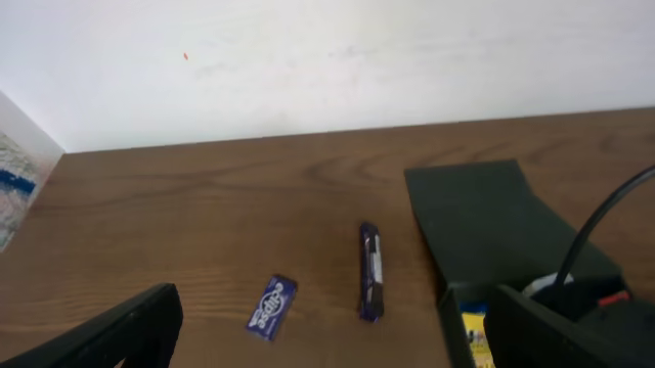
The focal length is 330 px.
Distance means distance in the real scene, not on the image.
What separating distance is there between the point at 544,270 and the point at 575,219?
0.594ft

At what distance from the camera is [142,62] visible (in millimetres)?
565

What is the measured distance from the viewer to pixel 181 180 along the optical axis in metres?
0.62

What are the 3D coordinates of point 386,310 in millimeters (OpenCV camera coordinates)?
(76, 170, 449)

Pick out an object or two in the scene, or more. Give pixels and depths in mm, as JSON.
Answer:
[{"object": "small blue Eclipse gum packet", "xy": [272, 306], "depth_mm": 442}]

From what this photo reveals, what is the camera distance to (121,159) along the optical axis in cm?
66.0

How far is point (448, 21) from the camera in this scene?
535 millimetres

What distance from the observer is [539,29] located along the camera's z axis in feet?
1.80

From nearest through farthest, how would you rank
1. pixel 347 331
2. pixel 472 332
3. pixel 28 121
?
pixel 472 332, pixel 347 331, pixel 28 121

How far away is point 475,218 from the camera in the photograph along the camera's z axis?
499mm

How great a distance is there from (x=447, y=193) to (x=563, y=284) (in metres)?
0.28

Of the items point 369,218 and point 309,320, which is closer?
point 309,320

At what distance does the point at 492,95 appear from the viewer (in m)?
0.64

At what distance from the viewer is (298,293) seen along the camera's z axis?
47.2 cm

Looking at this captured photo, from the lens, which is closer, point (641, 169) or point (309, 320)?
point (309, 320)

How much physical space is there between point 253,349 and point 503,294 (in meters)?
0.42

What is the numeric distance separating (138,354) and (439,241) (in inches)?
16.62

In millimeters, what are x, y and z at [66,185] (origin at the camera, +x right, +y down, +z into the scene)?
(-508, 2, 632)
